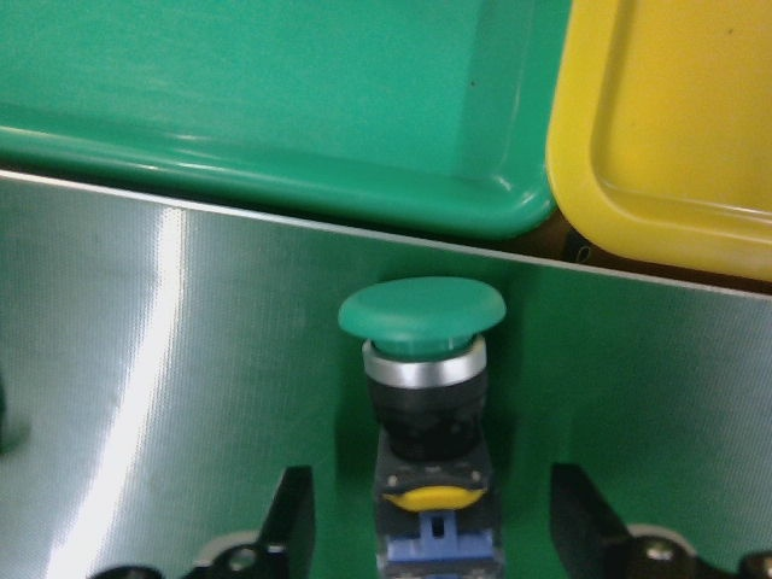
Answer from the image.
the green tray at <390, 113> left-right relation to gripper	Left
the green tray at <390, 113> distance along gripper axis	0.066 meters
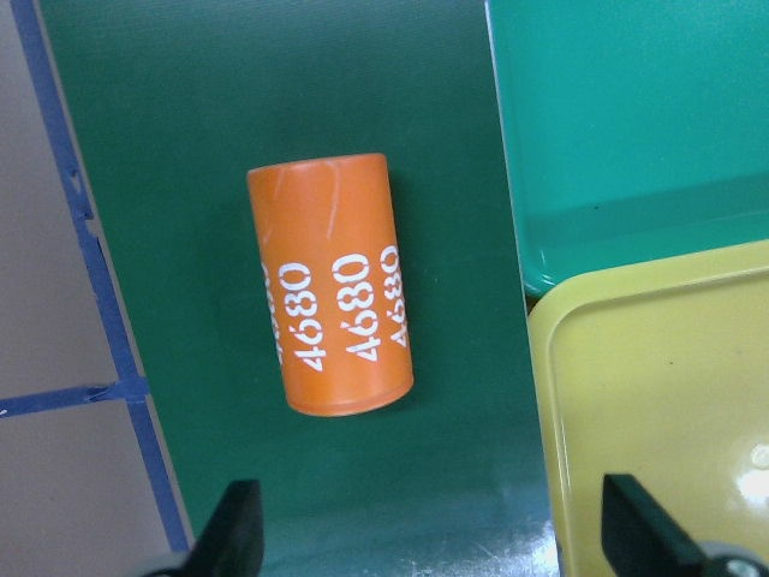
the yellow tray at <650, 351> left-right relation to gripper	Right
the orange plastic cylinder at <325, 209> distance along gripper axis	0.013 meters
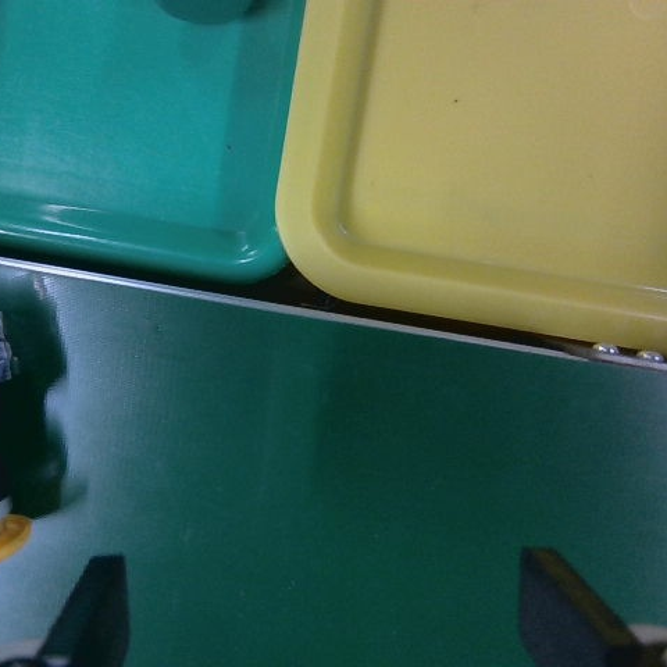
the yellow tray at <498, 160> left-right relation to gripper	Right
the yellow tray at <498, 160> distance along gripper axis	0.117 meters
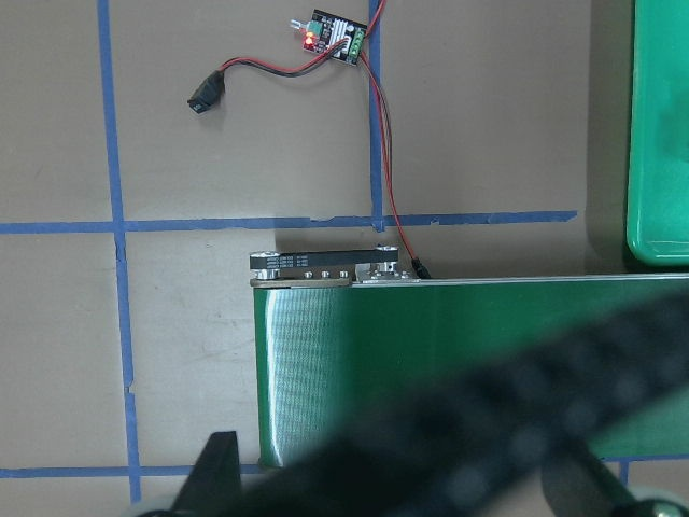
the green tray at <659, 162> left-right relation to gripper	Right
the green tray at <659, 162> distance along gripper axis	0.317 meters
